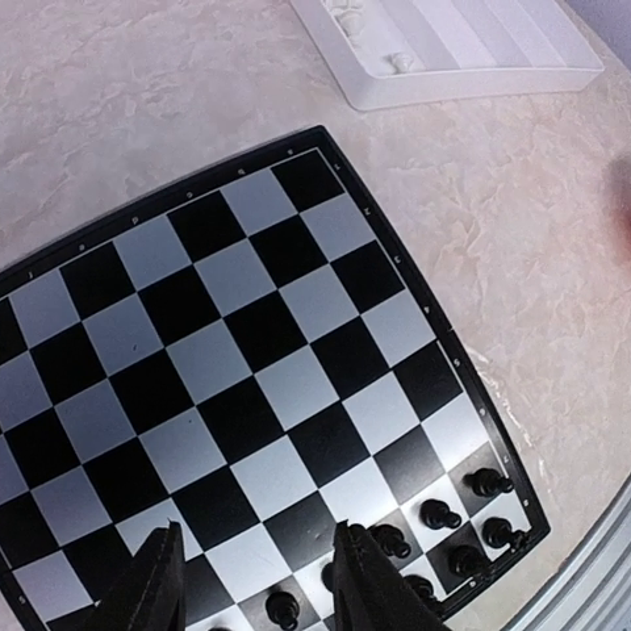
What's the distance from the claw tips to the black pawn seen at (437, 513) in metres?
0.153
What's the forward offset of the board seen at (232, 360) from the fingertips along the tool axis in metres?
0.129
my fingertips and the white tray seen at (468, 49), less than 0.2 meters apart?
No
Is the board sitting left or right of the fingertips?
left
